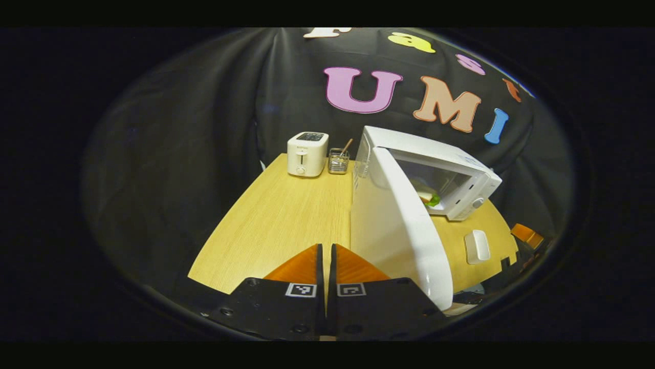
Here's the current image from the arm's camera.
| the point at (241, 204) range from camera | 426 millimeters. |
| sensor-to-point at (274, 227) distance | 375 millimeters. |
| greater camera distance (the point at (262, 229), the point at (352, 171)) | The point at (352, 171). |
